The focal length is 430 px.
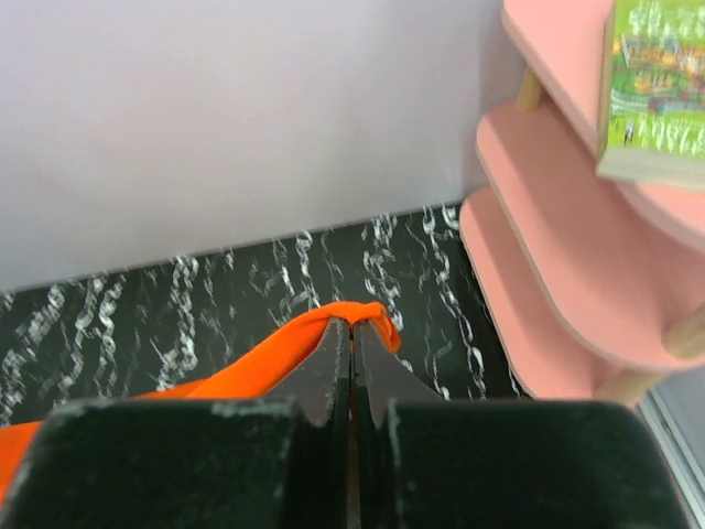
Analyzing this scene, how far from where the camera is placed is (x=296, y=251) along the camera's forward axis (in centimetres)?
74.2

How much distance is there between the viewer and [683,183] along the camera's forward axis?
27.1cm

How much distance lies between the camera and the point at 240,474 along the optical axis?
31mm

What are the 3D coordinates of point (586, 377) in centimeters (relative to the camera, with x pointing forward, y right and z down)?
(53.8, 28.9, 13.6)

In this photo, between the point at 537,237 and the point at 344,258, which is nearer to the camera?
the point at 537,237

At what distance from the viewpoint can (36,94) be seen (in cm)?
48.3

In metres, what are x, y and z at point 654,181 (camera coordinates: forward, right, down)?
(0.276, 0.193, -0.057)

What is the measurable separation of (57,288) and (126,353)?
0.709 feet

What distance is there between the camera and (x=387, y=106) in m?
0.573

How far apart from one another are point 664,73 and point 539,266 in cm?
19.8

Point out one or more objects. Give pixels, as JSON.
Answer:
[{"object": "cloth", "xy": [255, 369]}]

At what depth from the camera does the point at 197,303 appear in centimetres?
71.0

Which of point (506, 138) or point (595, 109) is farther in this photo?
point (506, 138)

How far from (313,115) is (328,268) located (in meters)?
0.250

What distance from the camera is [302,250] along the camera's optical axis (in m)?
0.742

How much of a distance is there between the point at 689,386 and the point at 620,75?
0.421m

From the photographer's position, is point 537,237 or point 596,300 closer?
point 596,300

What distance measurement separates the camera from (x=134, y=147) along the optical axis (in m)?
0.562
